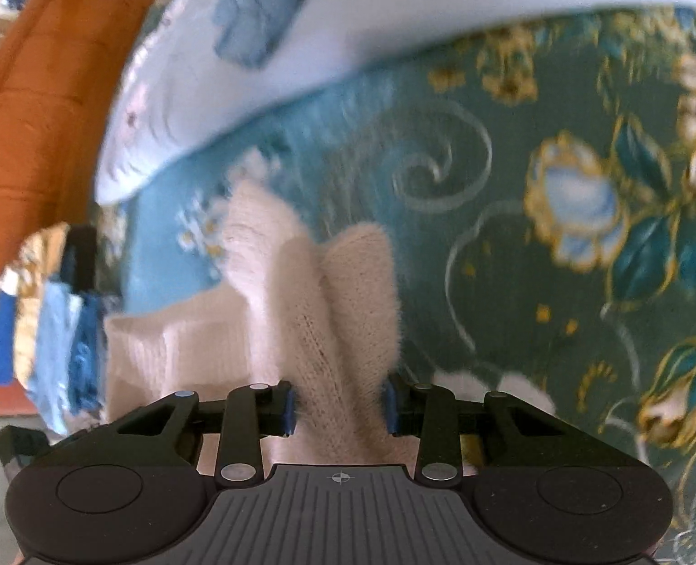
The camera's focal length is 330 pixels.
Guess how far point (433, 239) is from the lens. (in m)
about 0.229m
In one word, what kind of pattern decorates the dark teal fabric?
Floral
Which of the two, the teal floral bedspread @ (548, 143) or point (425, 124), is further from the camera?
point (425, 124)
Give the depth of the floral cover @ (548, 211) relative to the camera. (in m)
about 0.184m
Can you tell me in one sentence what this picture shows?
A black gripper is holding up part of a beige knitted garment above a dark teal bedspread, with a pale pillow-like item, an orange-brown surface and some folded cloths near the edges.
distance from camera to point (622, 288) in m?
about 0.152m
